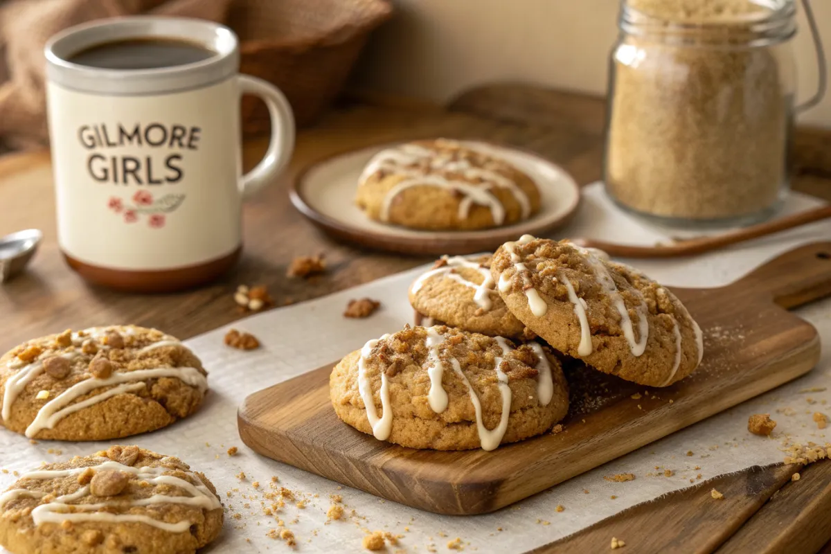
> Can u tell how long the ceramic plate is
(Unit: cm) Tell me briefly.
Probably 13.8 centimetres.
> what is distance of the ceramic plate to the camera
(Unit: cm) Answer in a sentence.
I'd estimate 74.3 centimetres.
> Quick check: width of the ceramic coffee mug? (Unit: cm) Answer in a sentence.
I'd put it at 10.1 centimetres.
